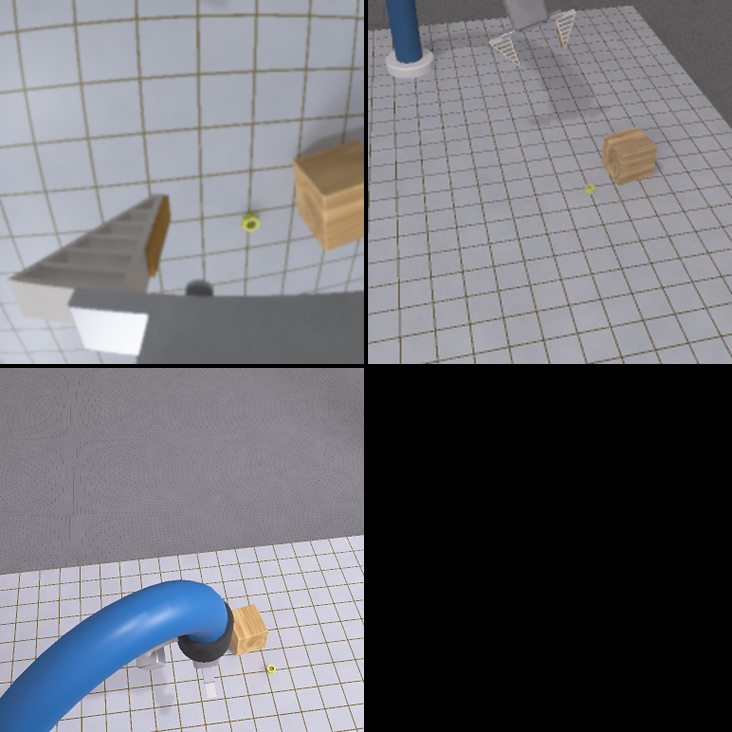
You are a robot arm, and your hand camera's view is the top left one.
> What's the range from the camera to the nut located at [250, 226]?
31.1 cm.
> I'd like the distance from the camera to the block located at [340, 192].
24.2 cm.
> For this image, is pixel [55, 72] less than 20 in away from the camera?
Yes.
